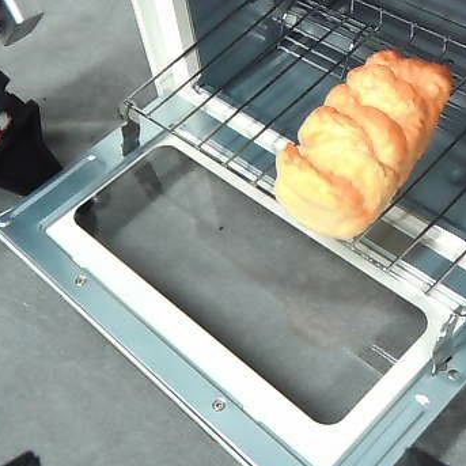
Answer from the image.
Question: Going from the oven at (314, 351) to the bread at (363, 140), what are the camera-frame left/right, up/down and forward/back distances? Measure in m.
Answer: 0.011 m to the right, 0.104 m up and 0.082 m back

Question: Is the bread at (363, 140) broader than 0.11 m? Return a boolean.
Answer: false

